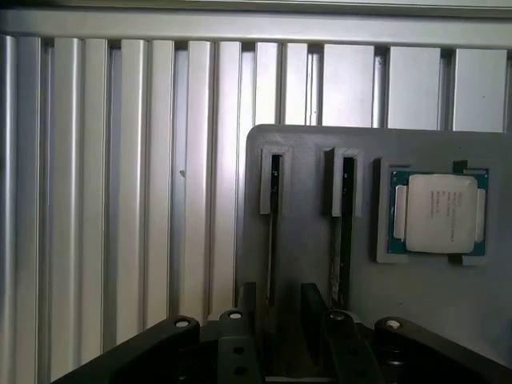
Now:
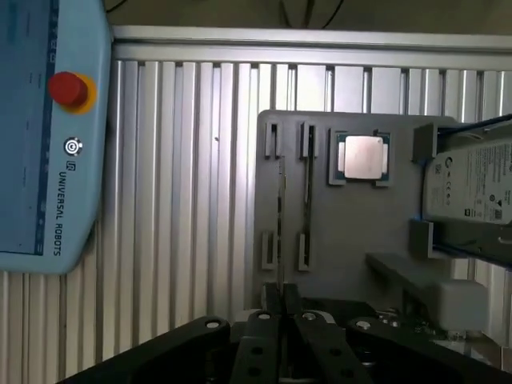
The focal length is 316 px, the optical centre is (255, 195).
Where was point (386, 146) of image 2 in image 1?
[481, 193]
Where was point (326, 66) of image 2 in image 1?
[375, 46]
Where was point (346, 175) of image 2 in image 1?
[409, 247]
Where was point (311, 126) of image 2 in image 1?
[347, 159]
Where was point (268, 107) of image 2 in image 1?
[271, 116]
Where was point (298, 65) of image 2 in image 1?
[326, 44]
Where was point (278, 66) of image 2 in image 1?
[290, 45]
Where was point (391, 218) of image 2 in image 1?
[483, 318]
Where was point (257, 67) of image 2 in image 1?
[252, 48]
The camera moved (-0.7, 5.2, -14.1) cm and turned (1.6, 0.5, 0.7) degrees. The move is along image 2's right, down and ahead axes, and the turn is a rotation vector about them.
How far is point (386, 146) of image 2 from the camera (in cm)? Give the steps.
Match in image 1: (481, 193)
Lens distortion: small
Without the rotation = (481, 193) rotated by (-1.6, -0.5, -0.7) degrees = (477, 199)
Parallax in x = 477 - 386 = 91 px
Pixels from centre = 477 - 255 = 222 px
Depth = (focal length * move right - pixels from centre * move ahead) / parallax = (316 * (-0.7) - 222 * (-14.1)) / 91 = (-221.2 - (-3130.2)) / 91 = 2909 / 91 = 32.0 cm
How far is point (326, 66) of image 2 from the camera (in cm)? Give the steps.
Match in image 1: (375, 46)
Lens distortion: small
Without the rotation = (375, 46) rotated by (-1.6, -0.5, -0.7) degrees = (369, 56)
Parallax in x = 369 - 326 = 43 px
Pixels from centre = 369 - 255 = 114 px
Depth = (focal length * move right - pixels from centre * move ahead) / parallax = (316 * (-0.7) - 114 * (-14.1)) / 43 = (-221.2 - (-1607.4)) / 43 = 1386.2 / 43 = 32.2 cm
